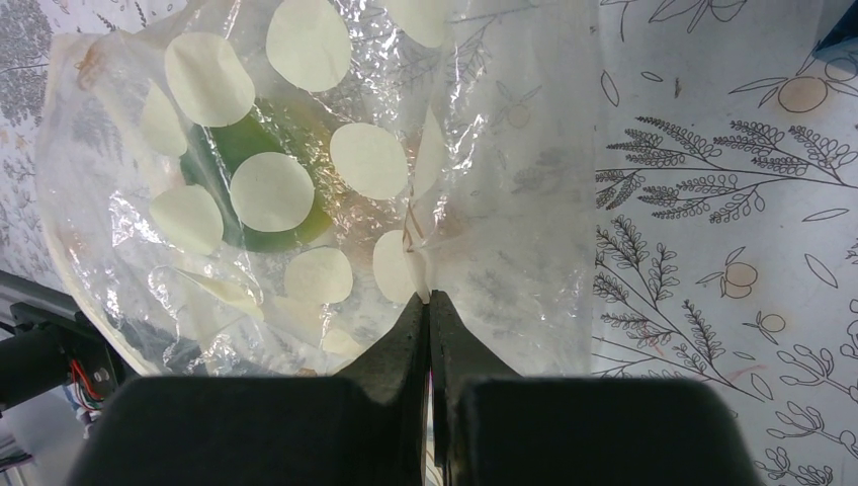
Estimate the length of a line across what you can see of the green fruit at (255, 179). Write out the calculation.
True span ≈ 5.5 cm
Edges: (254, 106), (257, 251)
Span in the image = √((257 - 254)² + (251 - 106)²) = 145 px
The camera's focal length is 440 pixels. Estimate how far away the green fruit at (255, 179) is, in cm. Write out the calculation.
Depth = focal length × true span / span in the image = 440 × 5.5 / 145 = 16.7 cm
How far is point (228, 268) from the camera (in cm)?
17.8
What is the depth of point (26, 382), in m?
0.404
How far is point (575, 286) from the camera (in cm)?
18.4
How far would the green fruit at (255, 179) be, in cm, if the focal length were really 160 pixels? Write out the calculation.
Depth = focal length × true span / span in the image = 160 × 5.5 / 145 = 6.1 cm
